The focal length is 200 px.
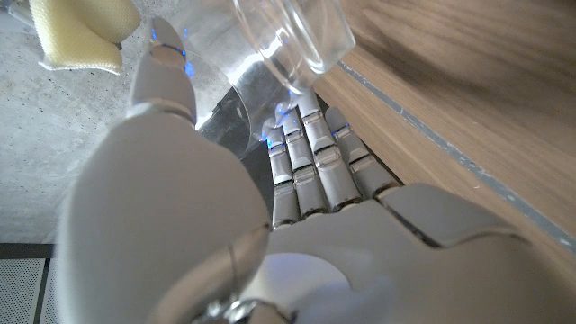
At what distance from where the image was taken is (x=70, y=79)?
71.4 centimetres

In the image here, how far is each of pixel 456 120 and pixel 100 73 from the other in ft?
3.408

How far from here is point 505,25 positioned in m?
0.092

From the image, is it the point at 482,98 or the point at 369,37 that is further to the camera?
the point at 369,37

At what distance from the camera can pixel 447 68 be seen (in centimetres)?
13.6

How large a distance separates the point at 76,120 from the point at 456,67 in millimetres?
1161

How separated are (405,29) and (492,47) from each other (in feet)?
0.190

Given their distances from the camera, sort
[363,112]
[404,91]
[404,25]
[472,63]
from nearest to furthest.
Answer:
[472,63]
[404,25]
[404,91]
[363,112]

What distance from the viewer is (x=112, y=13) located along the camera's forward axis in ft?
0.665

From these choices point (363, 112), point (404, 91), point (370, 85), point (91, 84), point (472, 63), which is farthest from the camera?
point (91, 84)

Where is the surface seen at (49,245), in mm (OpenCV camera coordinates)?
(-1294, 397, 1111)

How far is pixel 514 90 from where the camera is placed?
10.8 centimetres

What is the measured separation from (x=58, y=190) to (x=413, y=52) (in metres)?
1.421

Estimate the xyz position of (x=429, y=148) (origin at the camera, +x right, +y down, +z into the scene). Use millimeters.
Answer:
(169, -20, 231)

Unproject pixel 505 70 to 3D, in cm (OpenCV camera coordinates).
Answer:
(11.6, -4.6, 10.5)

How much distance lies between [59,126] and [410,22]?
116.7 cm

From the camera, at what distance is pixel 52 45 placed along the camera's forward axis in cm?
17.9

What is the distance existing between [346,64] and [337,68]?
0.152 feet

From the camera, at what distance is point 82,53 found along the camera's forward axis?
0.642ft

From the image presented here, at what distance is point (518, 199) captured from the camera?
0.525 feet

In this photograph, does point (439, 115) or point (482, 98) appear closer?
point (482, 98)

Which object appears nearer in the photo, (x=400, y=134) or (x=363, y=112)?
(x=400, y=134)

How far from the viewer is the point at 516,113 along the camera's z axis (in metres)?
0.116
